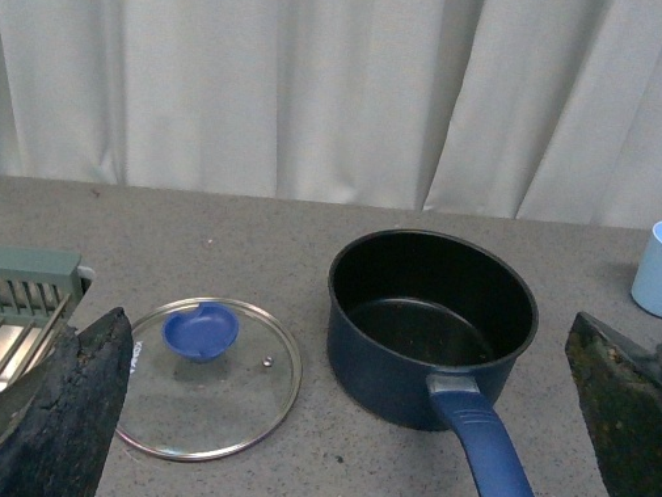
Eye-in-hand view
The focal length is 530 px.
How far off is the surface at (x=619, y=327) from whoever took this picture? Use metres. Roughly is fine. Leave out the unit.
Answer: 0.57
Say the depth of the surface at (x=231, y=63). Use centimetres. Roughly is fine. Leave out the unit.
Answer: 60
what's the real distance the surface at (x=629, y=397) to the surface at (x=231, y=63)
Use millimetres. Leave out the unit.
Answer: 587
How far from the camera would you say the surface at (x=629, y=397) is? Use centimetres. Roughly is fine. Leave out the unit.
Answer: 8
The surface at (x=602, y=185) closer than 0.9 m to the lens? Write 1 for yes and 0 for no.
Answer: 1
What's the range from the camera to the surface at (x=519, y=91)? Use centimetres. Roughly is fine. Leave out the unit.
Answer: 62
